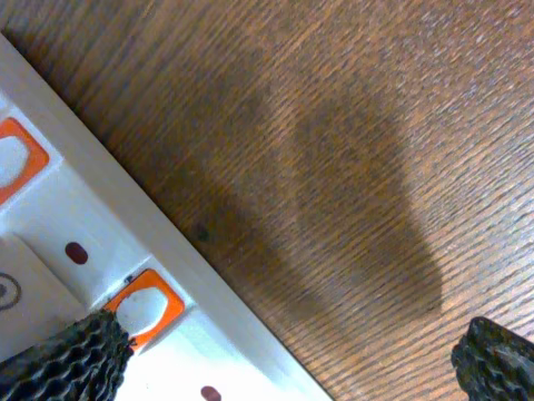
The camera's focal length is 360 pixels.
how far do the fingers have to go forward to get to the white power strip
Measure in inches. 0.5 inches.
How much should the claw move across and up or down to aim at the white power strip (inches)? Left: 2.2 inches, up: 1.2 inches.
